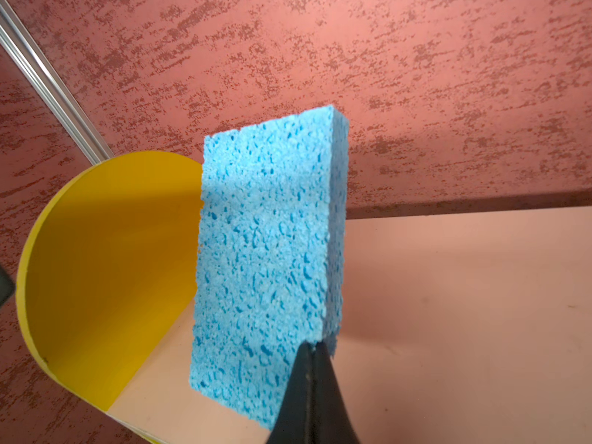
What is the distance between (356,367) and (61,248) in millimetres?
197

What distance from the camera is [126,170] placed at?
0.201m

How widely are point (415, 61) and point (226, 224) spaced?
10.67 inches

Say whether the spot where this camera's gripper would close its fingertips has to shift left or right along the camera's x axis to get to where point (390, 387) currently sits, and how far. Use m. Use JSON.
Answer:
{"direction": "right", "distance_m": 0.048}

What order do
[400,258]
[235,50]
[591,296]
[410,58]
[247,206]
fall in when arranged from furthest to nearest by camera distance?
[235,50]
[410,58]
[400,258]
[591,296]
[247,206]

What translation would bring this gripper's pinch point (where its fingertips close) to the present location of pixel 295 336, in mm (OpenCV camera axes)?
(-4, -7, 0)

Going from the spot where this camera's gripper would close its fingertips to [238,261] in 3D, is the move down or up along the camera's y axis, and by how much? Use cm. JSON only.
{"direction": "up", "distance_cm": 3.2}

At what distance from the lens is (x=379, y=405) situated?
131mm

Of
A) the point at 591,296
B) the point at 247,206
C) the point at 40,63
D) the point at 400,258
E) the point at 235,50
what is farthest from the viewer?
the point at 40,63

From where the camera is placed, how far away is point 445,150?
0.995ft

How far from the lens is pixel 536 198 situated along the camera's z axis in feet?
0.980

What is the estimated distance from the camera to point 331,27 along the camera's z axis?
0.887 feet

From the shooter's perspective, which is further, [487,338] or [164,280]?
[164,280]

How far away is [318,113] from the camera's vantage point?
0.096 meters

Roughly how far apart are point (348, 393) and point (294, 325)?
7.5 centimetres

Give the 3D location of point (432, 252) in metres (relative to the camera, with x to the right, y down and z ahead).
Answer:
(0.108, 0.023, 0.193)

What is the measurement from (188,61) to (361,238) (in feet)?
1.102

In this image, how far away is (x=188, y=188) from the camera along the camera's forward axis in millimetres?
251

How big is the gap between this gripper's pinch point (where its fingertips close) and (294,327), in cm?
1.1

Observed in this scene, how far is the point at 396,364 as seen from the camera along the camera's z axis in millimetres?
143

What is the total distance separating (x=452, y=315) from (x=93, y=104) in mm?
633

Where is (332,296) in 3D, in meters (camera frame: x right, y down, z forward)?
(0.014, 0.026, 0.095)

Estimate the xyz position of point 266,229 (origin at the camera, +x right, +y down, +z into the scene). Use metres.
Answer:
(-0.012, 0.003, 0.107)

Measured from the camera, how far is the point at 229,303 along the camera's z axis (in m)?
0.116

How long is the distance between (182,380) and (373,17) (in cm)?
35.2

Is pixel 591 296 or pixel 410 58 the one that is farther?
pixel 410 58
